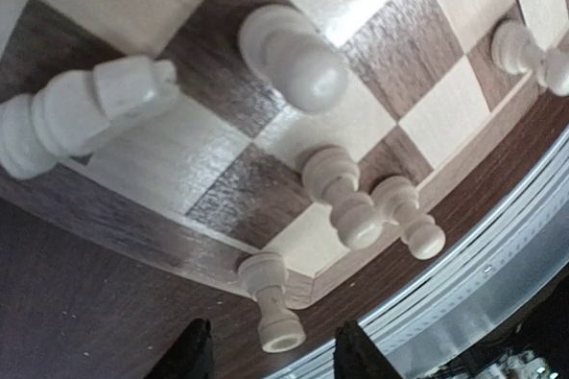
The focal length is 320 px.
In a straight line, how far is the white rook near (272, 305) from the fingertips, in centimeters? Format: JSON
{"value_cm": 1}
